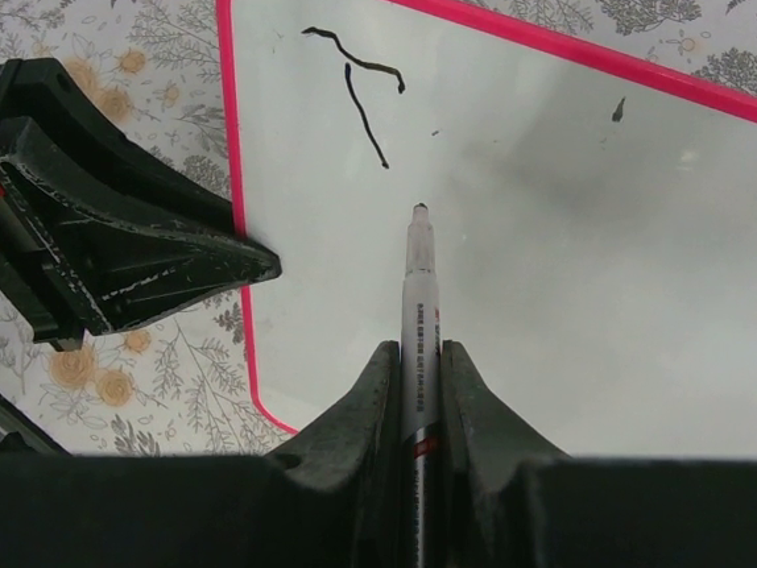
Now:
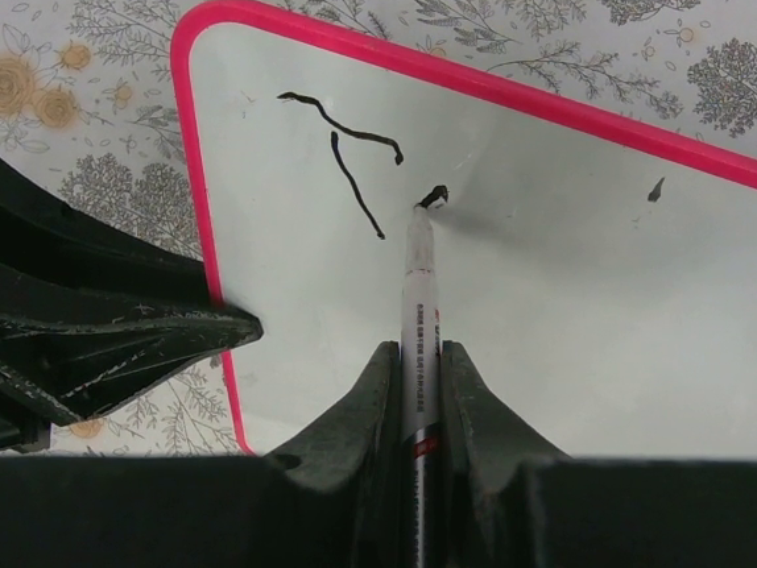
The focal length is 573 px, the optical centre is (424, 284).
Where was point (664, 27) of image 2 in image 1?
[666, 37]
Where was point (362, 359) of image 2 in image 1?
[367, 308]
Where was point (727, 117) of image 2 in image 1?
hidden
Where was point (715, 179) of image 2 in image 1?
[666, 108]
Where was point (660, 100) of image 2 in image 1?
hidden
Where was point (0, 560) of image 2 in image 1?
on the gripper
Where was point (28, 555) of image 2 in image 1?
on the gripper
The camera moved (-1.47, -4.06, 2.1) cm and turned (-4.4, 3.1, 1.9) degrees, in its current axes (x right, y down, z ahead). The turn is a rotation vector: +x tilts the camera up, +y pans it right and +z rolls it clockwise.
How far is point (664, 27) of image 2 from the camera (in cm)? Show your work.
Match in image 1: (666, 37)
Lens distortion: small
Corrected for the turn = (666, 37) rotated by (4.4, -3.1, -1.9) degrees = (629, -19)
Shift in y = -19 - 27 = -46 px
Pixels from centre = -19 - 284 = -303 px
Depth = (focal length * move down - pixels from centre * move ahead) / shift = (573 * (-4.06) - (-303) * 2.1) / (-46) = (-2326.38 - (-636.3)) / (-46) = -1690.08 / (-46) = 36.7 cm
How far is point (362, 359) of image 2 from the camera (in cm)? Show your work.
Match in image 1: (367, 308)
Lens distortion: small
Corrected for the turn = (367, 308) rotated by (4.4, -3.1, -1.9) degrees = (336, 266)
Shift in y = 266 - 359 = -93 px
Pixels from centre = 266 - 284 = -18 px
Depth = (focal length * move down - pixels from centre * move ahead) / shift = (573 * (-4.06) - (-18) * 2.1) / (-93) = (-2326.38 - (-37.8)) / (-93) = -2288.58 / (-93) = 24.6 cm
